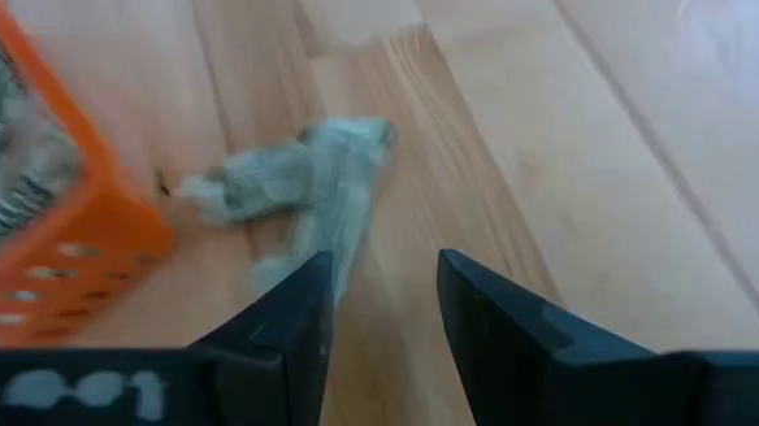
Relative to the end effector, the orange bin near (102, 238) falls on the left.
